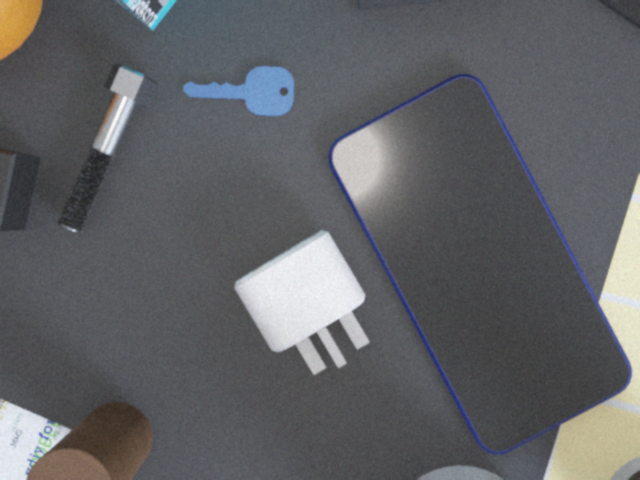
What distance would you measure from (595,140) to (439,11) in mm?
89

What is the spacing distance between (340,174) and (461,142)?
5.4cm

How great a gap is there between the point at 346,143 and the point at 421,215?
4.5 cm

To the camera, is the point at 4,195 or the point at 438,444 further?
the point at 438,444

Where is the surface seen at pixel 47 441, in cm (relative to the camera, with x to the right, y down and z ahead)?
(-12.2, 9.0, 44.6)

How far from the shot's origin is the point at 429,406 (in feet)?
1.46

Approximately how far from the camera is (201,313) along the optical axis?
0.44m

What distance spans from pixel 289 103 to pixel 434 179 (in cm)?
7.2

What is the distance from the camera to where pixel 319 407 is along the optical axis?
44.6cm

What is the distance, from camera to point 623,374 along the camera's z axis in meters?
0.44

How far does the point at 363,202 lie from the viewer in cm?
43.4

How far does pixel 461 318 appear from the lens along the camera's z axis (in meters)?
0.44

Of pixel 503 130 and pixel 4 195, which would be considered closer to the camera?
pixel 4 195

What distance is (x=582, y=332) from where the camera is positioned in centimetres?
43.6

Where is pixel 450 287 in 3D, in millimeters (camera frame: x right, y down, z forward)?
(57, 21, 435)

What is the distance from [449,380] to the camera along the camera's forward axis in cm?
43.7
